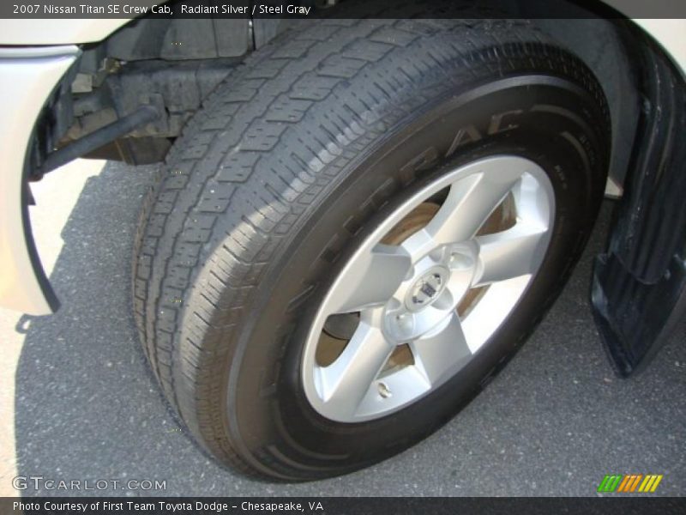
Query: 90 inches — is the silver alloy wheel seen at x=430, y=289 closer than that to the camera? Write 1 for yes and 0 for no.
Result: 1
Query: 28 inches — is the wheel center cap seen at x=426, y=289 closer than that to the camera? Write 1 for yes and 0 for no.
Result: 0
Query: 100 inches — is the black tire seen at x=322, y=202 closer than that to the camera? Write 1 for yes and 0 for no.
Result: 1
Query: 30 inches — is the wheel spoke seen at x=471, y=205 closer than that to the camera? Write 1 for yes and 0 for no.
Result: 0
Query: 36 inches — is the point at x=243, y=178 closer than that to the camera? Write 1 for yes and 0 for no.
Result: 0
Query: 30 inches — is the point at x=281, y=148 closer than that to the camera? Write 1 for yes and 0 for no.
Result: 0
